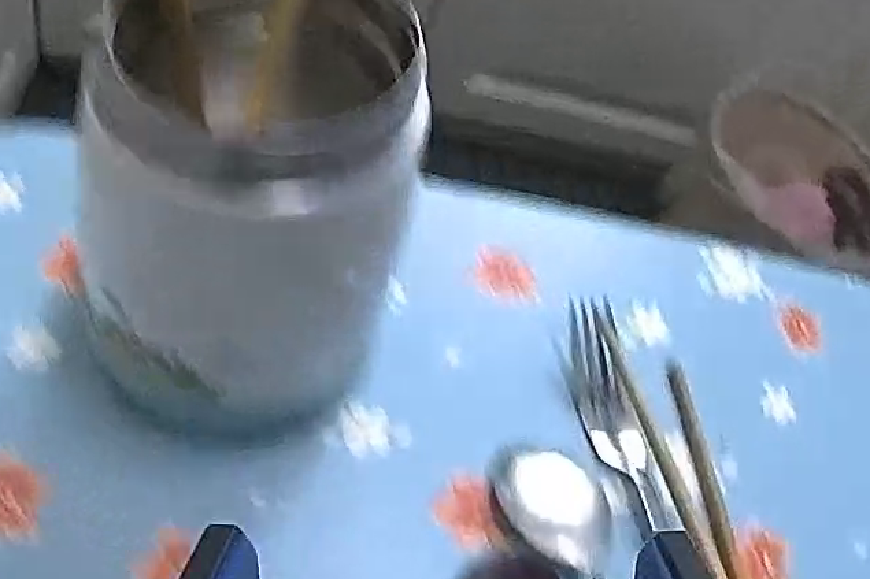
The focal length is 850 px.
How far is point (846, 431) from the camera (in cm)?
35.2
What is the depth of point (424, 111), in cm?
21.3
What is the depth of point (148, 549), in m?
0.250
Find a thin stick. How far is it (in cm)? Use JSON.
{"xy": [176, 21], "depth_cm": 20.4}
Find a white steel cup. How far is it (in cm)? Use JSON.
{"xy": [236, 262], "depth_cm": 19.9}
